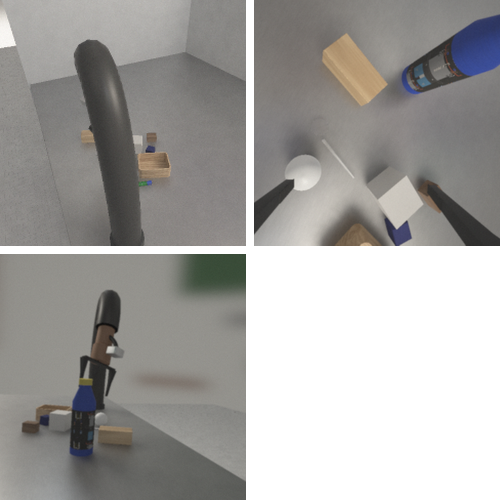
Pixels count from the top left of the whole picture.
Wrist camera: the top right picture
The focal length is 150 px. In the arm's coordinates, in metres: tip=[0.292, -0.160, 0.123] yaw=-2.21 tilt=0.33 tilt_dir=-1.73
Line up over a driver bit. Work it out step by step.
Driver bit: pixel (338, 158)
Spot straight below the gripper: (339, 157)
Gap right in the picture ≈ -0.002 m
Gap up in the picture ≈ -0.002 m
Picture right, in the arm's axes = (cos(yaw), sin(yaw)) = (cos(-2.21), sin(-2.21)) = (-0.597, -0.803)
Picture up, in the arm's axes = (-sin(yaw), cos(yaw)) = (0.803, -0.597)
Move = gap right · picture right + gap up · picture up = -0.002 · (-0.597, -0.803) + (-0.002) · (0.803, -0.597) = (0.000, 0.003) m
Goal = tip + move = (0.292, -0.160) + (0.000, 0.003) = (0.292, -0.157) m
Length of the move = √(0.000² + 0.003²) = 0.003 m
Already lined up (within 0.02 m)? 0.003 < 0.02, so yes
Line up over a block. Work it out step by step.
Block: pixel (395, 195)
Spot straight below the gripper: (339, 157)
Gap right in the picture ≈ 0.067 m
Gap up in the picture ≈ -0.042 m
Picture right, in the arm's axes = (cos(yaw), sin(yaw)) = (cos(-2.21), sin(-2.21)) = (-0.597, -0.803)
Picture up, in the arm's axes = (-sin(yaw), cos(yaw)) = (0.803, -0.597)
Move = gap right · picture right + gap up · picture up = 0.067 · (-0.597, -0.803) + (-0.042) · (0.803, -0.597) = (-0.074, -0.029) m
Goal = tip + move = (0.292, -0.160) + (-0.074, -0.029) = (0.218, -0.189) m
Length of the move = √((-0.074)² + (-0.029)²) = 0.079 m
Already lined up (within 0.02 m)? 0.079 ≥ 0.02, so no
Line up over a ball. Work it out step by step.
Ball: pixel (303, 171)
Spot straight below the gripper: (339, 157)
Gap right in the picture ≈ -0.046 m
Gap up in the picture ≈ -0.008 m
Picture right, in the arm's axes = (cos(yaw), sin(yaw)) = (cos(-2.21), sin(-2.21)) = (-0.597, -0.803)
Picture up, in the arm's axes = (-sin(yaw), cos(yaw)) = (0.803, -0.597)
Move = gap right · picture right + gap up · picture up = -0.046 · (-0.597, -0.803) + (-0.008) · (0.803, -0.597) = (0.021, 0.042) m
Goal = tip + move = (0.292, -0.160) + (0.021, 0.042) = (0.313, -0.118) m
Length of the move = √(0.021² + 0.042²) = 0.047 m
Already lined up (within 0.02 m)? 0.047 ≥ 0.02, so no
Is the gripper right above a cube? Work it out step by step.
Cube: pixel (398, 234)
Spot straight below the gripper: (339, 157)
Gap right in the picture ≈ 0.087 m
Gap up in the picture ≈ -0.109 m
Picture right, in the arm's axes = (cos(yaw), sin(yaw)) = (cos(-2.21), sin(-2.21)) = (-0.597, -0.803)
Picture up, in the arm's axes = (-sin(yaw), cos(yaw)) = (0.803, -0.597)
Move = gap right · picture right + gap up · picture up = 0.087 · (-0.597, -0.803) + (-0.109) · (0.803, -0.597) = (-0.139, -0.005) m
Goal = tip + move = (0.292, -0.160) + (-0.139, -0.005) = (0.153, -0.165) m
Length of the move = √((-0.139)² + (-0.005)²) = 0.139 m
Lined up (within 0.02 m)? 0.139 ≥ 0.02, so no
